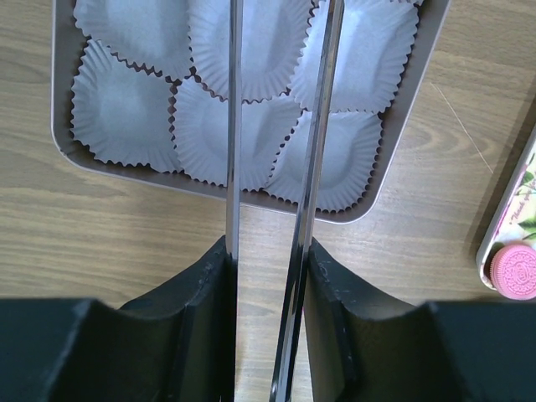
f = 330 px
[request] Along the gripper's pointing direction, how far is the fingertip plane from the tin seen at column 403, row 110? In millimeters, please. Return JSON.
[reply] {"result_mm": 74}
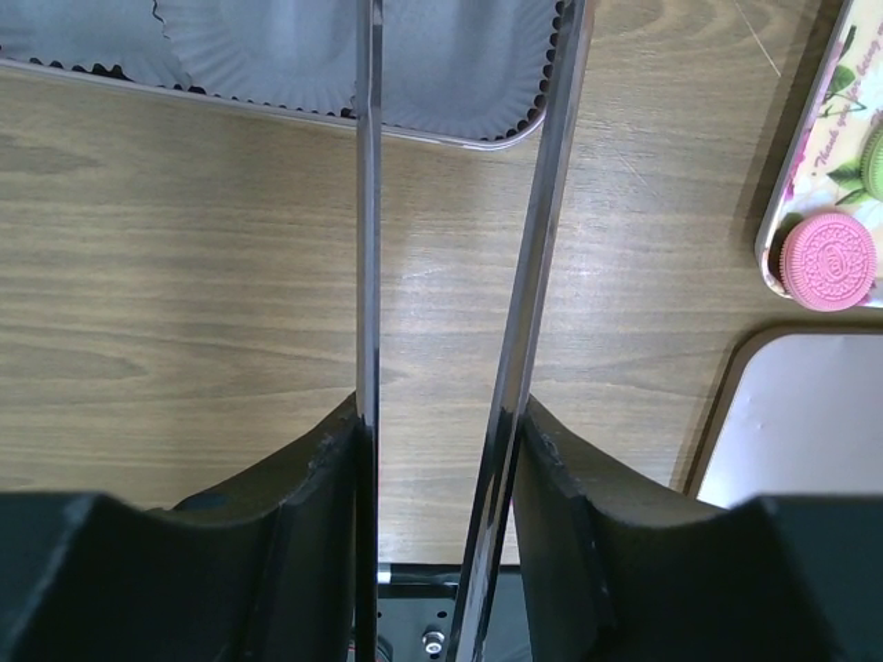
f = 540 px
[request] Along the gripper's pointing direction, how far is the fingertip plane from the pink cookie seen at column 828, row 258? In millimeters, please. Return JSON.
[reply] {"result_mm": 99}
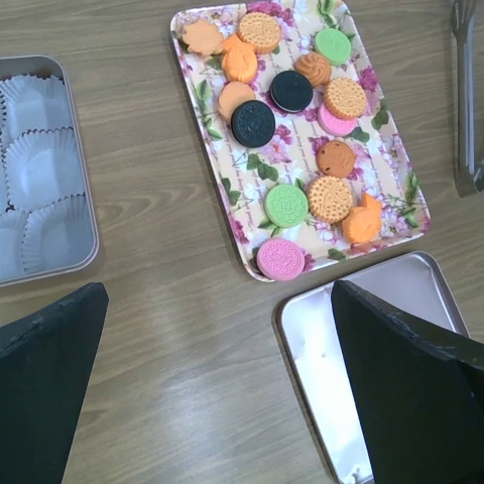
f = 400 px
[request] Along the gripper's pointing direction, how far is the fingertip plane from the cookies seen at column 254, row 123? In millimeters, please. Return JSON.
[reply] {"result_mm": 260}
